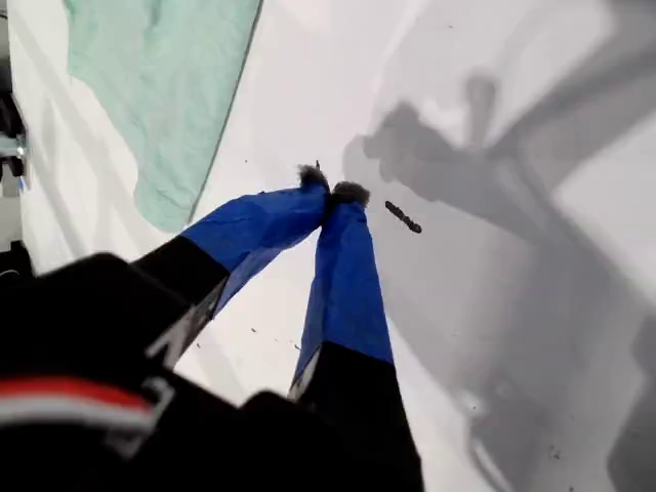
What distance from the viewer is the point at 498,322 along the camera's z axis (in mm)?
185

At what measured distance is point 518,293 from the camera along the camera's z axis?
0.177m

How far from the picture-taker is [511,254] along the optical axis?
0.175m

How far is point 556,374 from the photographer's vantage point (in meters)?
0.174
